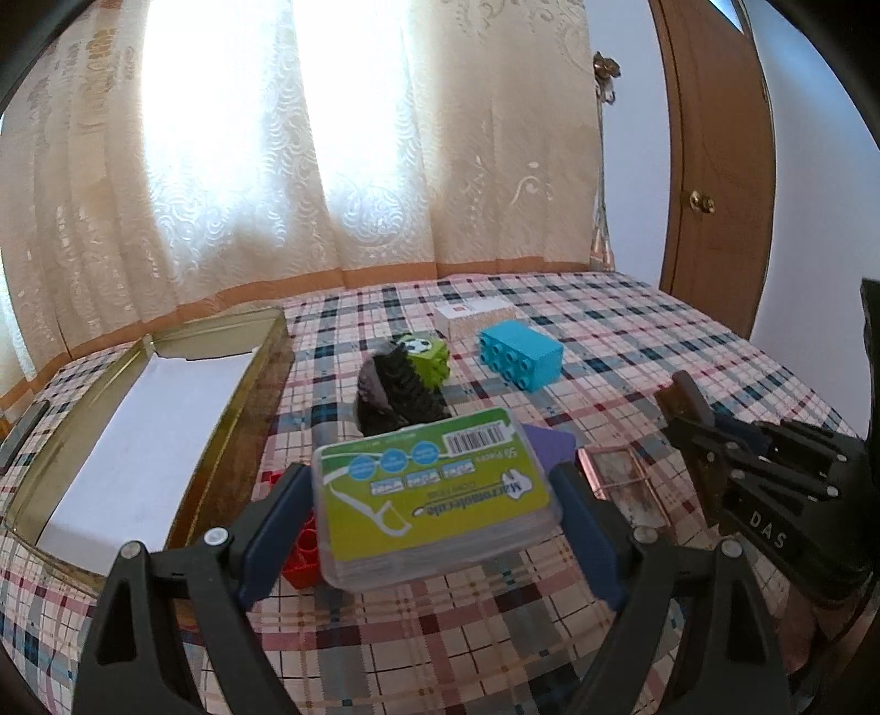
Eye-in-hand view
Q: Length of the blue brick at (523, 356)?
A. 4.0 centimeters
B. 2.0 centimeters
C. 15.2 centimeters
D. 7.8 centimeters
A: D. 7.8 centimeters
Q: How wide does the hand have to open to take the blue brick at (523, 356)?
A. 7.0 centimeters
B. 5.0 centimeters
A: B. 5.0 centimeters
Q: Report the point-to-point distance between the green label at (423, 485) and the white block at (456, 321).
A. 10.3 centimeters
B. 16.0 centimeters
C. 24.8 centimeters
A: C. 24.8 centimeters
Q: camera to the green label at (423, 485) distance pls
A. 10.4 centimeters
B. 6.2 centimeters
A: A. 10.4 centimeters
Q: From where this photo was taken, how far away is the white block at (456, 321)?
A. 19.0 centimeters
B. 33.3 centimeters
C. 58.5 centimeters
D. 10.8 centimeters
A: B. 33.3 centimeters
